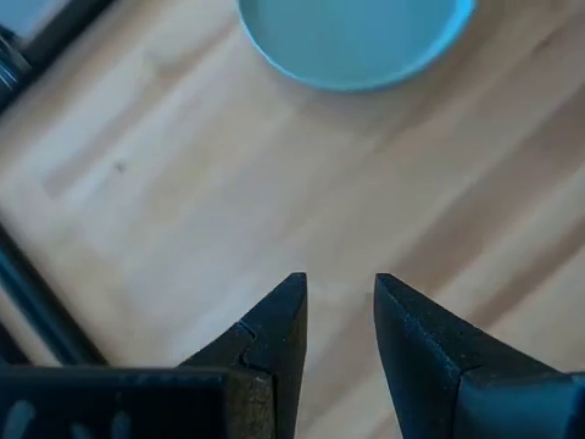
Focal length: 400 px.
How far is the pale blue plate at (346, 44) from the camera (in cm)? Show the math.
Actual size ~ 14.7 cm
Opposite edges: (256, 45), (449, 45)
Size in pixels = 449 - 256 = 193 px
Depth = focal length * actual size / size in pixels = 400 * 14.7 / 193 = 30.5 cm
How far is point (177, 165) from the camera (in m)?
0.331
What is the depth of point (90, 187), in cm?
34.0
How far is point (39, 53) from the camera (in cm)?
33.7
